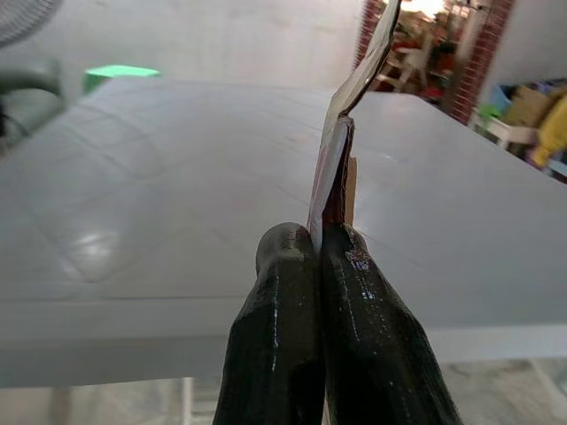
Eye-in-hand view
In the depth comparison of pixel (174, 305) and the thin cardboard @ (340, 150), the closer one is the thin cardboard @ (340, 150).
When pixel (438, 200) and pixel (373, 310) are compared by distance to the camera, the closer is pixel (373, 310).
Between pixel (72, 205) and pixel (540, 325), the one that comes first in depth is pixel (540, 325).
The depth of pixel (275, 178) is 44.3 centimeters.
